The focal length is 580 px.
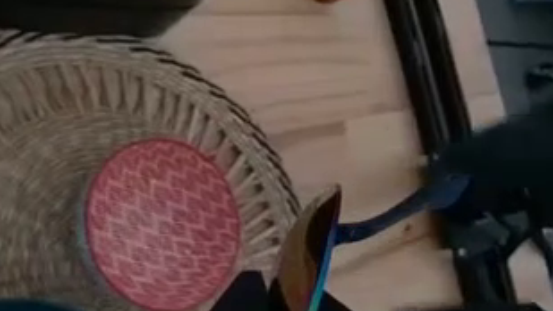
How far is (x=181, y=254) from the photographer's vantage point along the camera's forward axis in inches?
15.67

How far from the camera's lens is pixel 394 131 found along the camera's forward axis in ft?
2.196

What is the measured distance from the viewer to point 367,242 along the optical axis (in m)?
0.607

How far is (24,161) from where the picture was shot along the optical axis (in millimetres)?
396

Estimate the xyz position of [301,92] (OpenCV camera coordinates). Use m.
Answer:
(0.023, -0.062, 0.591)

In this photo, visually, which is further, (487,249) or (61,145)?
(487,249)

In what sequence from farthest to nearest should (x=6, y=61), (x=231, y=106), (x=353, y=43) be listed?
(x=353, y=43), (x=231, y=106), (x=6, y=61)

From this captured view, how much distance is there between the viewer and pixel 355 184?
2.008 feet

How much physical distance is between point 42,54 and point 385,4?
1.389 feet

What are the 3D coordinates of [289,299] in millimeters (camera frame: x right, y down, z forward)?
(2, 22, 87)

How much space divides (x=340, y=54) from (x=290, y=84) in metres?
0.088

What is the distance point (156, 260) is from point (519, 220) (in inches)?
17.80

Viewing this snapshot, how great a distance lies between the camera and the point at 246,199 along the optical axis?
19.90 inches

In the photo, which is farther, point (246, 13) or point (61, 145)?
point (246, 13)

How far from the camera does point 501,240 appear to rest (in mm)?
680

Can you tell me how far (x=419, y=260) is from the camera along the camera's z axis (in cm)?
65.4

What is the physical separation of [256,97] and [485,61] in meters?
0.396

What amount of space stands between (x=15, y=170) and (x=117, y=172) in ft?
0.256

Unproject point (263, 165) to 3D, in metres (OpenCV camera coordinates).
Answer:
(-0.013, 0.010, 0.524)

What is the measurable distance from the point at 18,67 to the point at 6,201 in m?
0.099

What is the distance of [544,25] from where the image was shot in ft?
9.403

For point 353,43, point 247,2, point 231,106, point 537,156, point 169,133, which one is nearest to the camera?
point 537,156

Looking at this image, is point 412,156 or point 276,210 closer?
point 276,210
